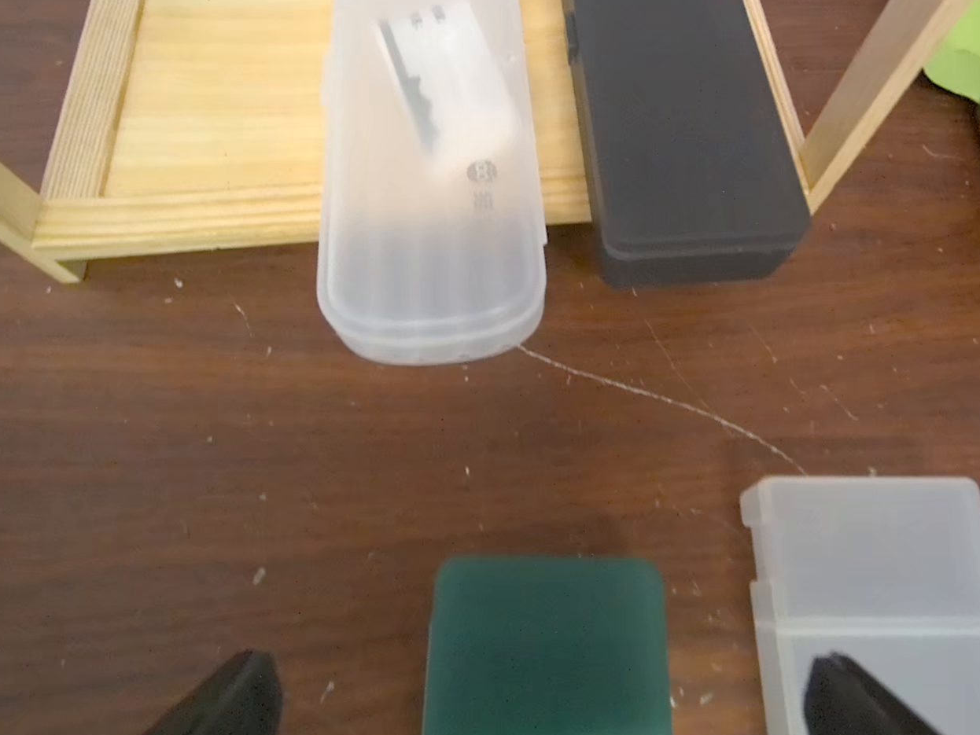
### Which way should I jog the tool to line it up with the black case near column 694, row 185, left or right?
right

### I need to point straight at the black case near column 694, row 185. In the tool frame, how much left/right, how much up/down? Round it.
right 0.05 metres, up 0.06 metres

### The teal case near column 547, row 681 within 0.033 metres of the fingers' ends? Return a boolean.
false

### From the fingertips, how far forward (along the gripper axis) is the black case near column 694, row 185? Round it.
0.12 metres

